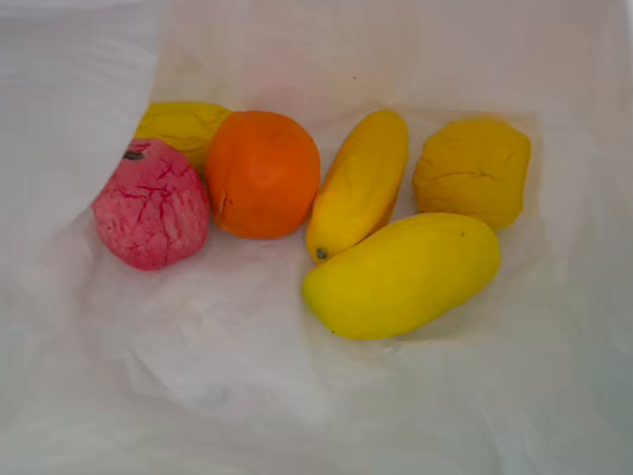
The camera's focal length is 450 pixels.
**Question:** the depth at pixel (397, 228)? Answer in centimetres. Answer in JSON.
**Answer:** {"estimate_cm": 26.4}

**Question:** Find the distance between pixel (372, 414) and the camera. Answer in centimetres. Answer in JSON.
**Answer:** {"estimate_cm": 23.7}

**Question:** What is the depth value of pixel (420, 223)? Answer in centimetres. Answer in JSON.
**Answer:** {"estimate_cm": 26.3}

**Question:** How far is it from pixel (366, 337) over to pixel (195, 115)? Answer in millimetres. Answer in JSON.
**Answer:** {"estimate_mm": 173}

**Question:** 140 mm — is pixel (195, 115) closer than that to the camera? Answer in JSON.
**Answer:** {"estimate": false}

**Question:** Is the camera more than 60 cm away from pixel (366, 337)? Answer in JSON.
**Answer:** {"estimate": false}

